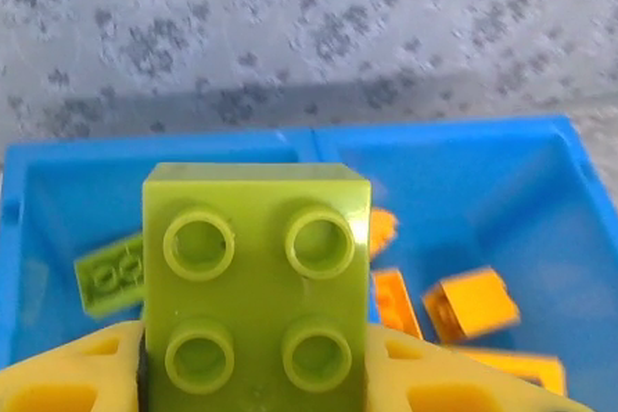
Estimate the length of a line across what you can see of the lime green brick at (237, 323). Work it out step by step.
Actual size ≈ 3.0 cm
Opposite edges: (146, 323), (365, 323)
Size in the image = 365 - 146 = 219 px
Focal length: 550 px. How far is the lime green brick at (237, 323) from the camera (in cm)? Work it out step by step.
Distance from the camera = focal length · actual size / size in the image = 550 · 3.0 / 219 = 7.5 cm
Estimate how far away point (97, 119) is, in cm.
36.7
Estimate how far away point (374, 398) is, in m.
0.07
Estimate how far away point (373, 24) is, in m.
0.34
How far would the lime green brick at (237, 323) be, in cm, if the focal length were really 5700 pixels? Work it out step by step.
Distance from the camera = focal length · actual size / size in the image = 5700 · 3.0 / 219 = 78.1 cm
